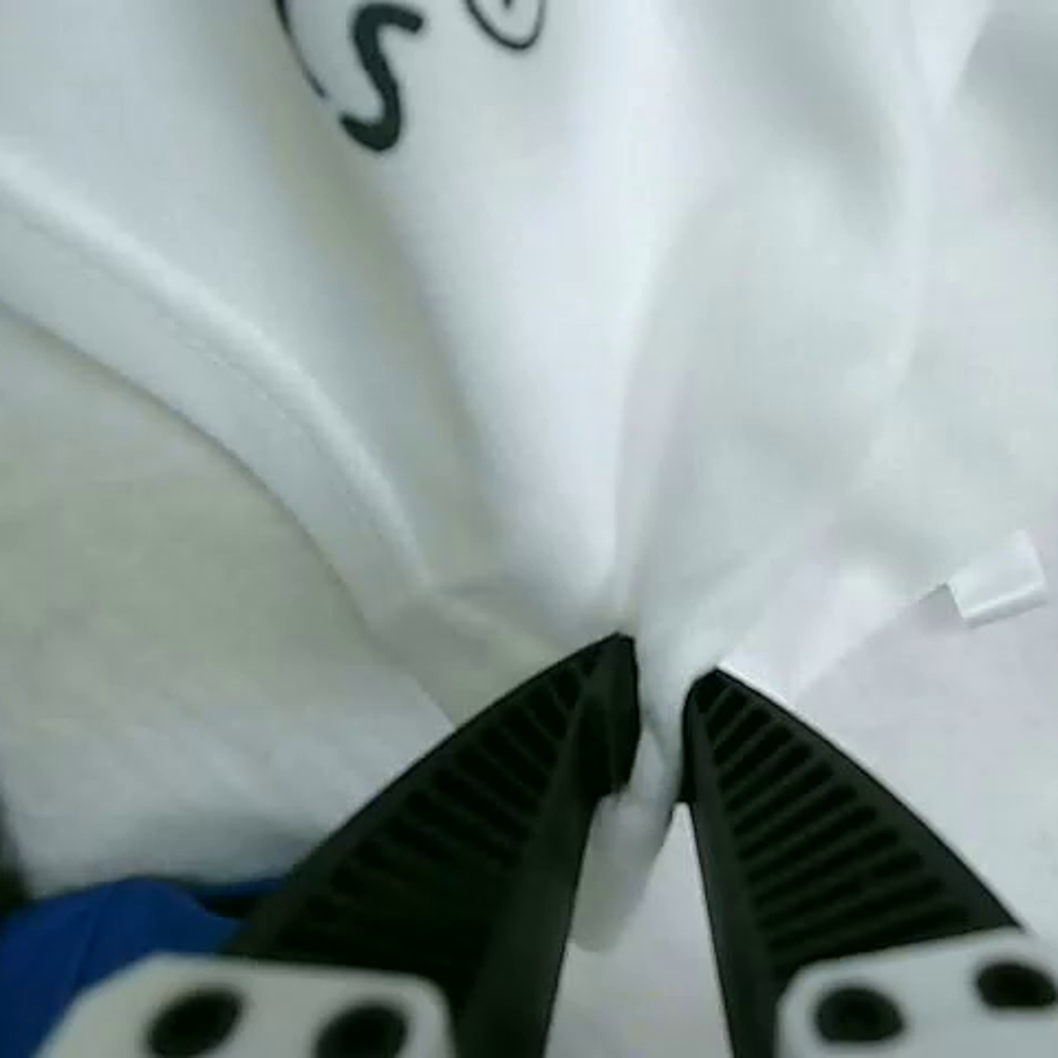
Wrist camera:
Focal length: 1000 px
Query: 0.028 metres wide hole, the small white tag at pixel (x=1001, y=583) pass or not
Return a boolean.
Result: true
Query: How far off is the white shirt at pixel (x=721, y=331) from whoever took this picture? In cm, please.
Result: Its depth is about 14.3 centimetres.
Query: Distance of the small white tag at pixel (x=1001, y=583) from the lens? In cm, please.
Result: About 15.2 centimetres.
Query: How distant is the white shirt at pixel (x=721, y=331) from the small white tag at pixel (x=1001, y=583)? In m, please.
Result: That's roughly 0.057 metres.
